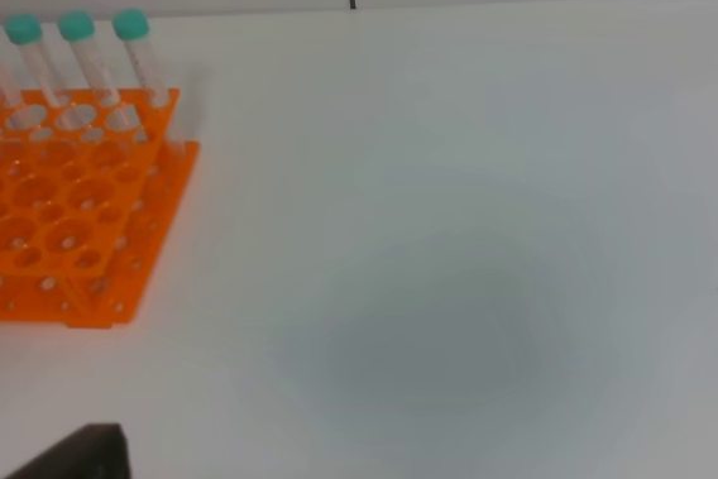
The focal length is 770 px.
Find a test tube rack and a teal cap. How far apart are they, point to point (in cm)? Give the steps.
Test tube rack: at (91, 195), depth ≈ 47.4 cm
Teal cap: at (130, 24), depth ≈ 46.8 cm
Difference in the image plane ≈ 10.5 cm
Depth difference = 47.4 - 46.8 = 0.6 cm
Total distance = sqrt(difference in the image plane^2 + depth difference^2) = sqrt(10.5^2 + 0.6^2) = 10.5 cm
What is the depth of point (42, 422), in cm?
42.1
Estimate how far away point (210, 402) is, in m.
0.423
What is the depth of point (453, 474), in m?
0.388
